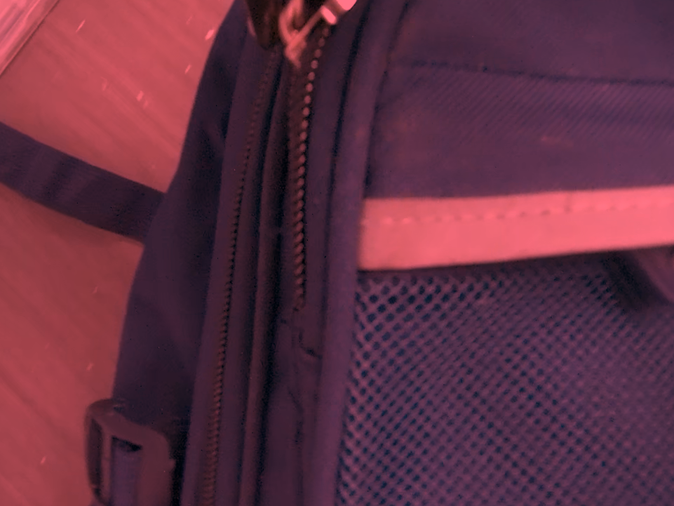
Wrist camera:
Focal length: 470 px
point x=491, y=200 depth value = 7.8 centimetres
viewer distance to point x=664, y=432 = 8.1 centimetres
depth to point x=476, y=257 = 7.7 centimetres
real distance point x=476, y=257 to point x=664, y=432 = 4.2 centimetres
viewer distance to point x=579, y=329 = 7.9 centimetres
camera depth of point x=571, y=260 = 7.9 centimetres
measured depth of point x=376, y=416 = 7.3 centimetres
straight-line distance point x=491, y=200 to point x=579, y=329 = 2.4 centimetres
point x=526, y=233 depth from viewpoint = 7.7 centimetres
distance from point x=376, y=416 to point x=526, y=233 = 3.5 centimetres
